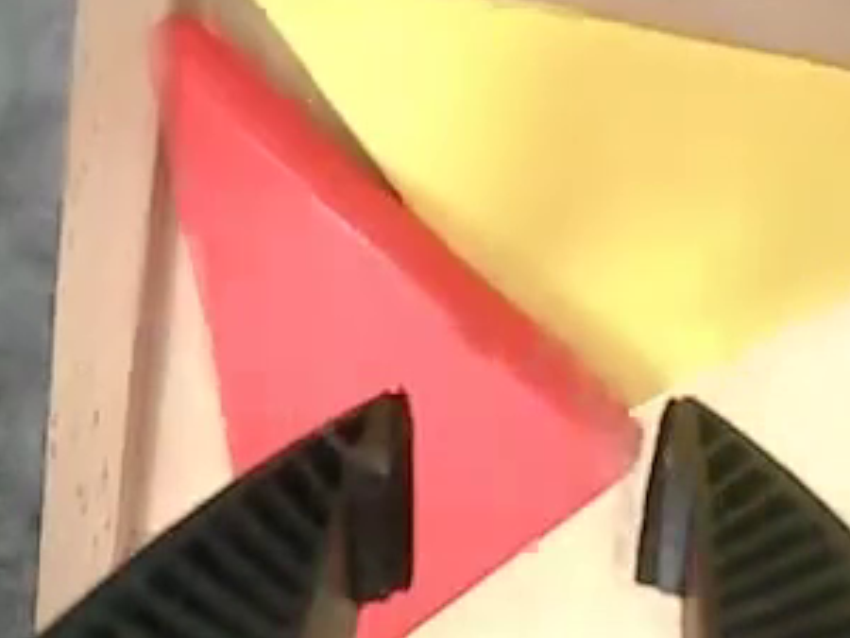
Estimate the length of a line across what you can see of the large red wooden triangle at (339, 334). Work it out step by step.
Real span ~ 7.0 cm
Opposite edges: (163, 96), (506, 561)
Span in the image = sqrt((506 - 163)**2 + (561 - 96)**2) = 578 px
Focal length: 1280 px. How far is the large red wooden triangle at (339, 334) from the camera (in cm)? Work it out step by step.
Distance = focal length * real span / span in the image = 1280 * 7.0 / 578 = 15.5 cm
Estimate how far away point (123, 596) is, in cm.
9.6
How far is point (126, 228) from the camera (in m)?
0.152
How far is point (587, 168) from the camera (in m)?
0.145
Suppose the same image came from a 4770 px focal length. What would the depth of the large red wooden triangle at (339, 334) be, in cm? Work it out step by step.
Distance = focal length * real span / span in the image = 4770 * 7.0 / 578 = 57.8 cm
